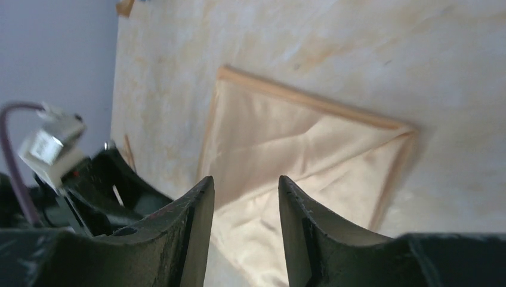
is the cloth located at x=280, y=133 left of the jaws
Answer: nope
If we only count the gripper's forward direction, how far is the cloth located at x=280, y=133 from the fingertips? (Unit: m)
Answer: 0.112 meters
